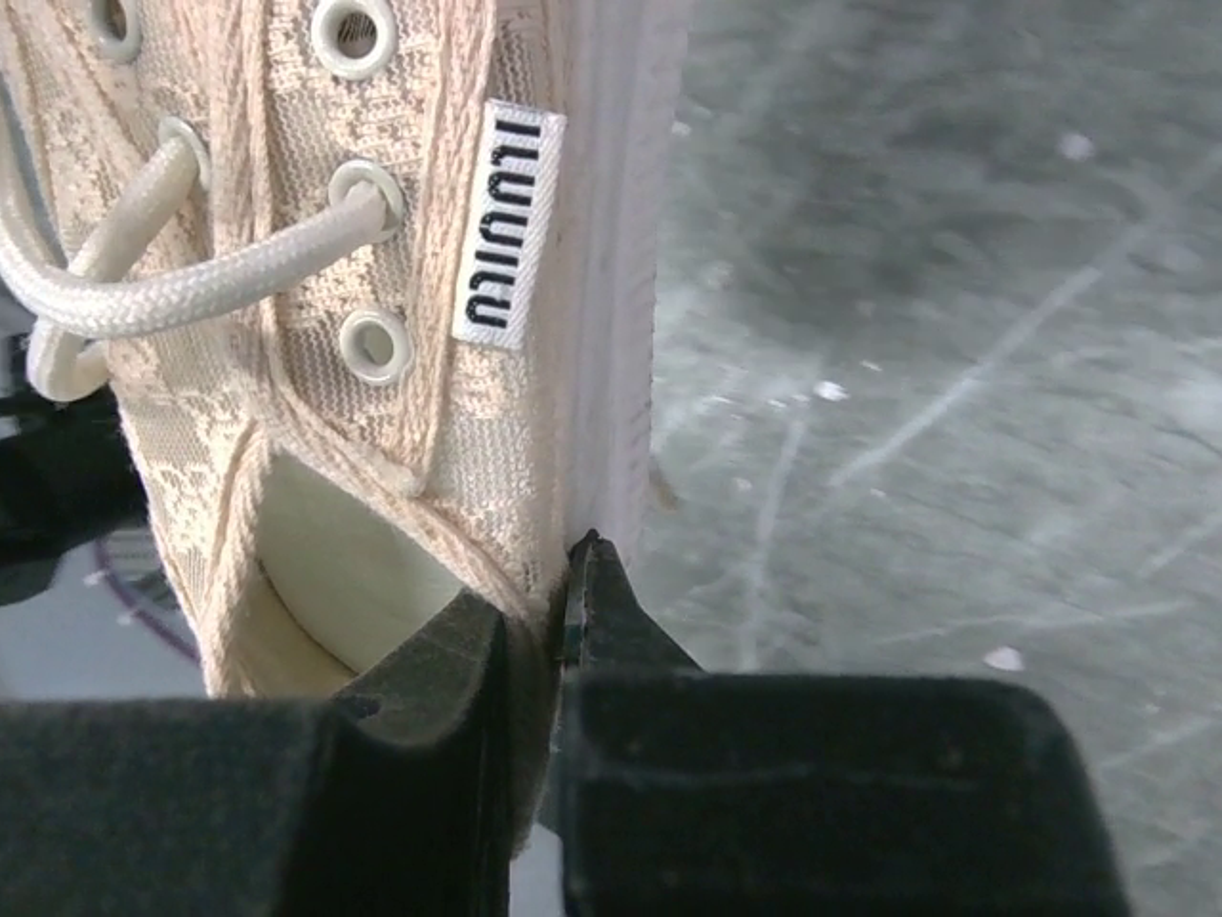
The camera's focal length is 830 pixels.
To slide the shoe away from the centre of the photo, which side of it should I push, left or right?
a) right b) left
a)

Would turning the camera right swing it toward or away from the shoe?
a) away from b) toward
a)

